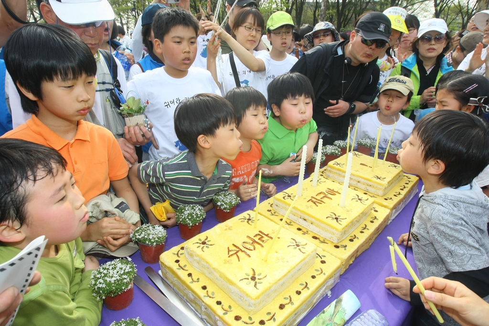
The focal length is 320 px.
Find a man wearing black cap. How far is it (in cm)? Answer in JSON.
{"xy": [345, 75], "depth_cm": 202.5}
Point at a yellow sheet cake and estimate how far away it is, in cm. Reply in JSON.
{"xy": [342, 246], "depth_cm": 104.8}
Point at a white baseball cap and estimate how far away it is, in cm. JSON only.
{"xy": [432, 26], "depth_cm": 219.0}
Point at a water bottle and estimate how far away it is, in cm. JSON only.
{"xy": [369, 319], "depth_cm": 88.9}
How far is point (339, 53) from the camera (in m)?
2.00
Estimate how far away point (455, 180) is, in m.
1.03
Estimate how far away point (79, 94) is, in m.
1.01
